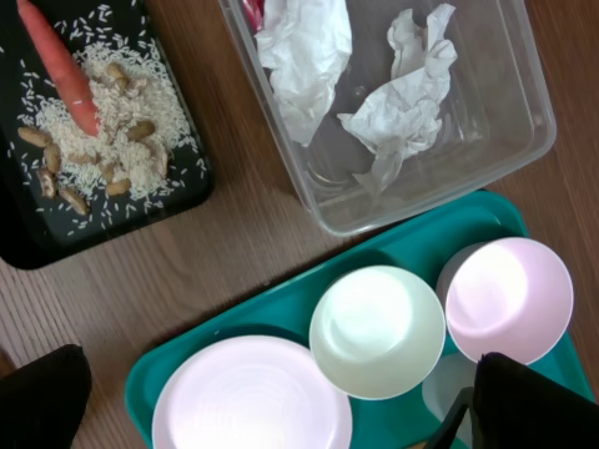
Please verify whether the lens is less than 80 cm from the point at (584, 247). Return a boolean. true
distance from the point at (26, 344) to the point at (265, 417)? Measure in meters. 0.233 m
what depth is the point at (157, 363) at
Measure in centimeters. 37.4 cm
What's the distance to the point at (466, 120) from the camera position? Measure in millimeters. 385 mm
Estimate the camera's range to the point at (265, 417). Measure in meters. 0.394 m
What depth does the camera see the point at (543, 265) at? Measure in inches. 14.9 in
